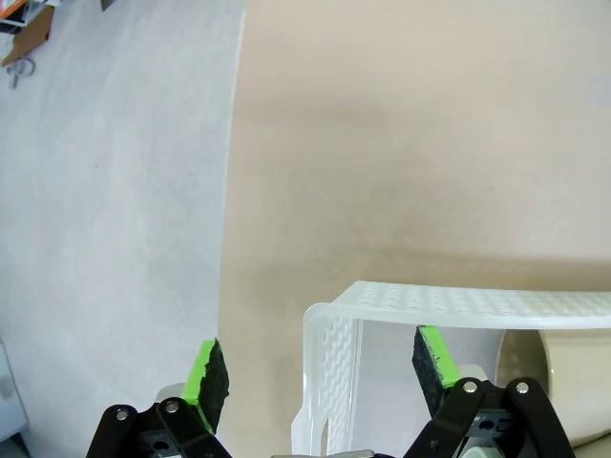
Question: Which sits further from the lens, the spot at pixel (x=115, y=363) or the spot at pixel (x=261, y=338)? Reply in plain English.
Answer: In terms of distance to the camera, between the spot at pixel (x=261, y=338) and the spot at pixel (x=115, y=363) the larger belongs to the spot at pixel (x=115, y=363).

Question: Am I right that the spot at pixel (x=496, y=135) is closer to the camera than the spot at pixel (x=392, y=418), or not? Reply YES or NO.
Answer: YES

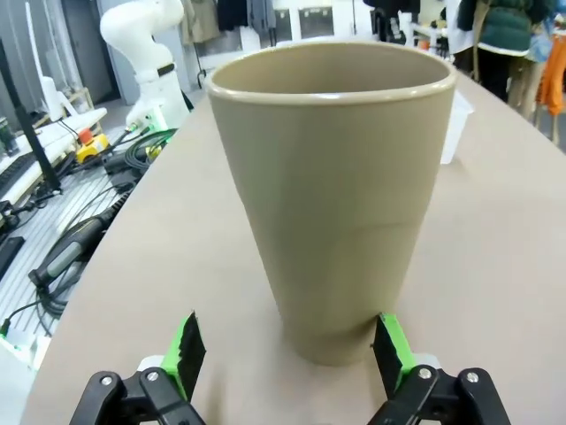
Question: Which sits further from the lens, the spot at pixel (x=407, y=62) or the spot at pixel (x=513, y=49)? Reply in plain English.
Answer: In terms of distance to the camera, between the spot at pixel (x=513, y=49) and the spot at pixel (x=407, y=62) the larger belongs to the spot at pixel (x=513, y=49).

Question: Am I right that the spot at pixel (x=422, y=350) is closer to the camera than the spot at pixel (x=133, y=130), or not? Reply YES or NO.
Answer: YES

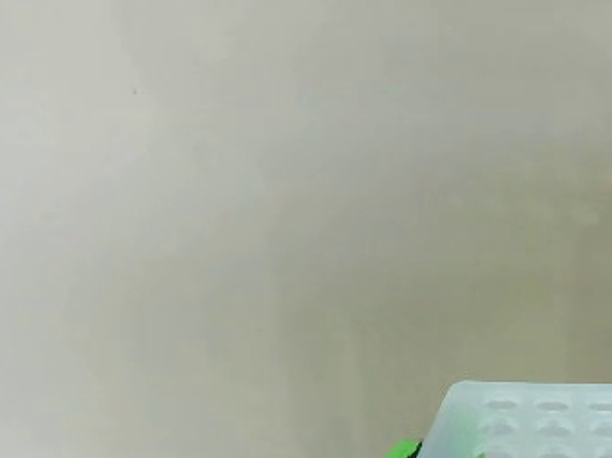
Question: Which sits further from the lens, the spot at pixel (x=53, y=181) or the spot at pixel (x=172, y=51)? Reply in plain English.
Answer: In terms of distance to the camera, between the spot at pixel (x=172, y=51) and the spot at pixel (x=53, y=181) the larger belongs to the spot at pixel (x=53, y=181).

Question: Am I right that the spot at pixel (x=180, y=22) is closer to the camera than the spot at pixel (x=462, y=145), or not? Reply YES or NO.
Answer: NO

